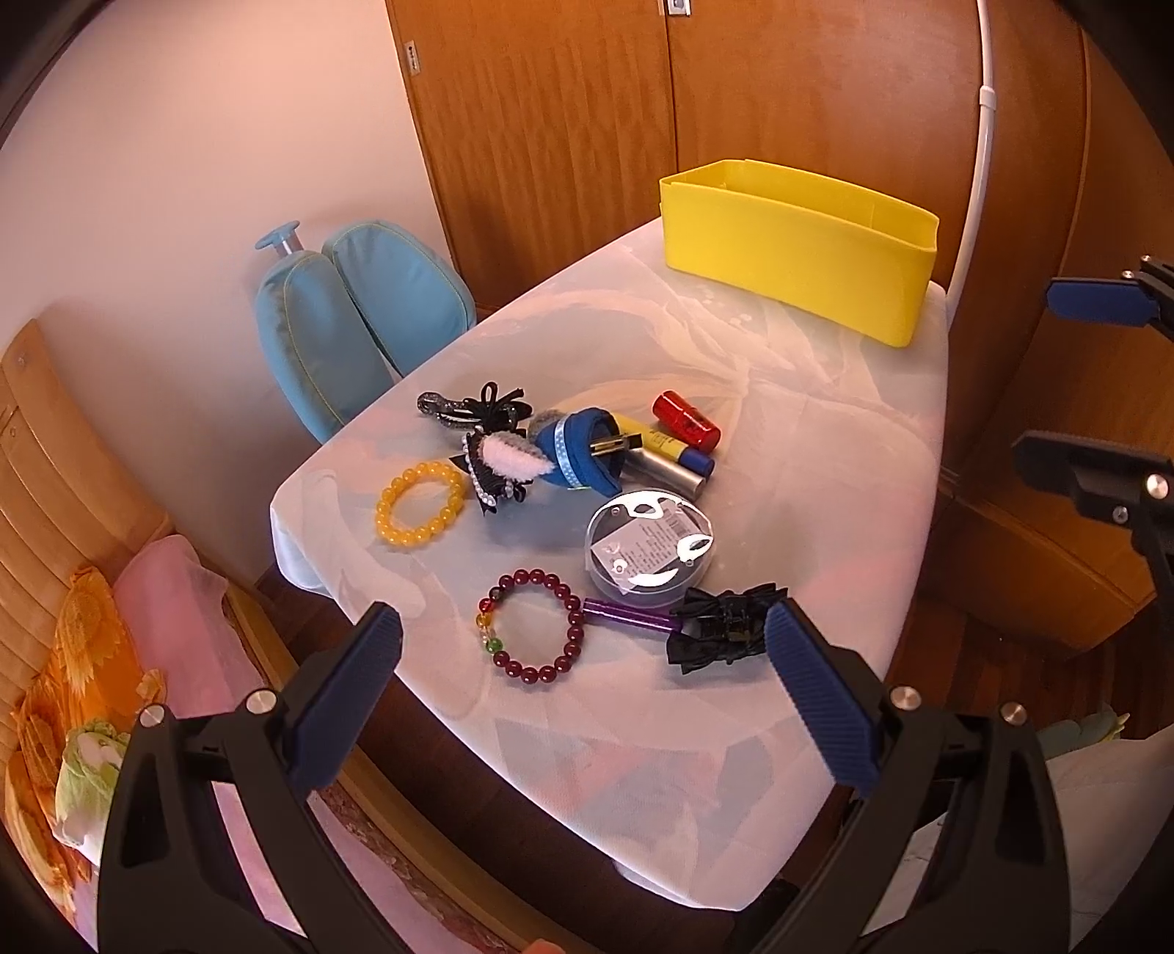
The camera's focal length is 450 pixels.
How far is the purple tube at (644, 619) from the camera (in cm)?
25.9
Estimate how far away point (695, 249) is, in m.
0.482
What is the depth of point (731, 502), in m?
0.298
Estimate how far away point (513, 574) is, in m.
0.277
